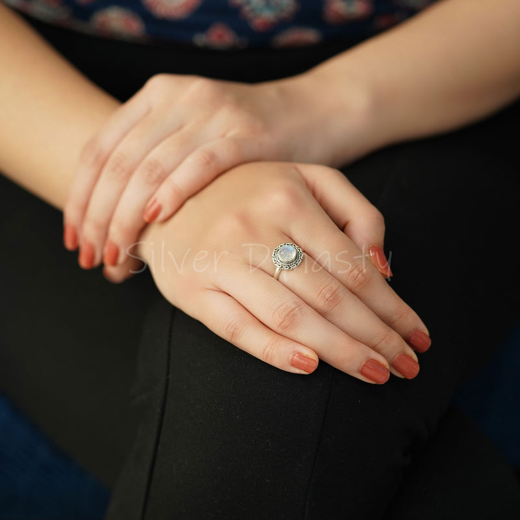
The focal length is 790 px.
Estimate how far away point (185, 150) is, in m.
0.47
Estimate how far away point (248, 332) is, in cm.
41.0
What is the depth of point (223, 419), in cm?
40.9
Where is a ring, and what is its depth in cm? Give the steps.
Position in the image: (286, 257)
Endpoints: (273, 275), (297, 246)
Apparent size = sqrt((297 - 273)^2 + (275 - 246)^2) = 38 px
True size ≈ 2.0 cm
Depth = focal length * true size / apparent size = 790 * 2.0 / 38 = 41.6 cm
